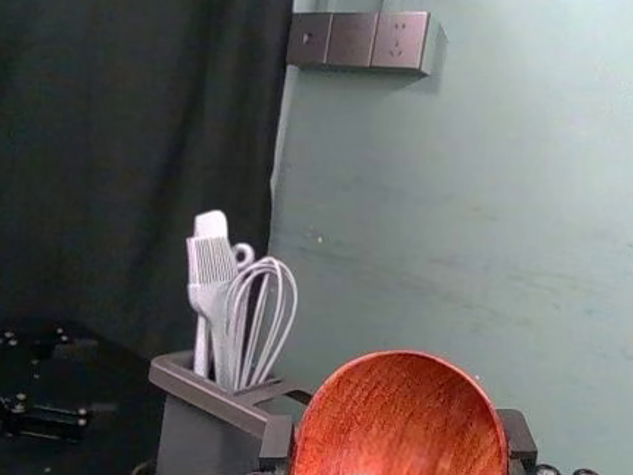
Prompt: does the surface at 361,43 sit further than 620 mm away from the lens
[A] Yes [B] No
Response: A

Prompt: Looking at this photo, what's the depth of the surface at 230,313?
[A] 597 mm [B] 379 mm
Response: B

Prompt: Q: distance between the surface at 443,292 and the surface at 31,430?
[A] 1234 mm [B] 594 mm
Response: B

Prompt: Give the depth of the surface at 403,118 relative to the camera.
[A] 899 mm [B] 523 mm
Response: A

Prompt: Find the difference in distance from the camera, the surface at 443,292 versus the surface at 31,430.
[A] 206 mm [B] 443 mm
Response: B

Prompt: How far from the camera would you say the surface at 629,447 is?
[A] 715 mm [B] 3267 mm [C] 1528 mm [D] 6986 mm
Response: A

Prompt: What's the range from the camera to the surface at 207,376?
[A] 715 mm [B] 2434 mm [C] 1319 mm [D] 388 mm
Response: D

